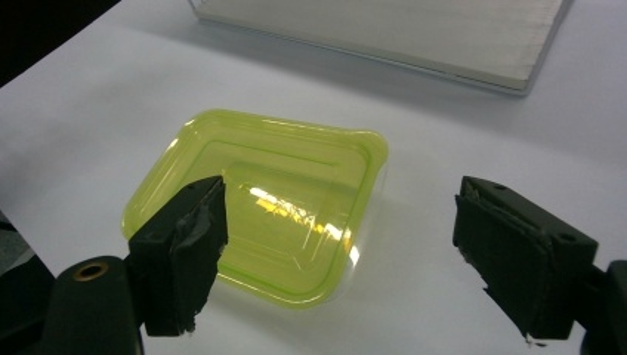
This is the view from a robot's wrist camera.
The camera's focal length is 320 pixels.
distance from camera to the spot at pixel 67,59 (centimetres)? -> In camera coordinates, the spot at pixel 67,59 has a depth of 45.2 centimetres.
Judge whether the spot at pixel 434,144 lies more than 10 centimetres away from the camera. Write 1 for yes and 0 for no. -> 1
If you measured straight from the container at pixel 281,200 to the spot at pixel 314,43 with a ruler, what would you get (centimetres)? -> distance from the container at pixel 281,200 to the spot at pixel 314,43 is roughly 18.7 centimetres
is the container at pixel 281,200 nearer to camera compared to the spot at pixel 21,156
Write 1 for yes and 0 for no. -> 1
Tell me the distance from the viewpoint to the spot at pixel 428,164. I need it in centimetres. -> The estimated depth of the spot at pixel 428,164 from the camera is 23.5 centimetres.
